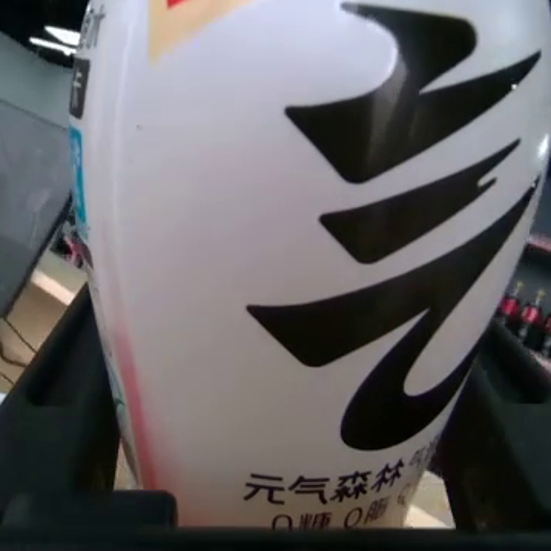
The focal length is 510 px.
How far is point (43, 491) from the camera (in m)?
0.067
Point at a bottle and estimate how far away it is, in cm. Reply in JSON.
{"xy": [310, 261], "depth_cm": 5.9}
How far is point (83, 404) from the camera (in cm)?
8.1
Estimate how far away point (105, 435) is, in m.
0.085
